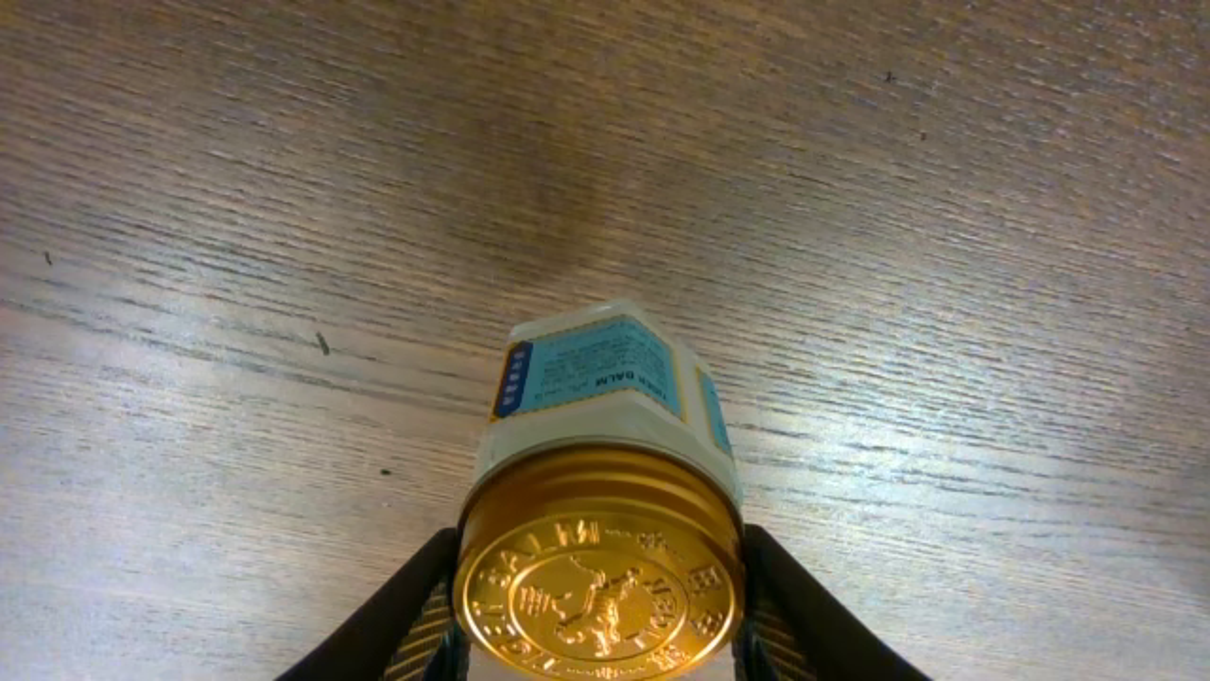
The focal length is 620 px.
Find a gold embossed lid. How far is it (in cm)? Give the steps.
Pixel: (598, 583)
Endpoints: (460, 562), (740, 562)
Apparent span = 740 − 460 = 280 px
True span ≈ 3.6 cm
Distance from the camera = focal length × true span / apparent span = 620 × 3.6 / 280 = 8.0 cm
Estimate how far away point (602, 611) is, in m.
0.081
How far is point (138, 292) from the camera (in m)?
0.142
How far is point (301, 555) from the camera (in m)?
0.193
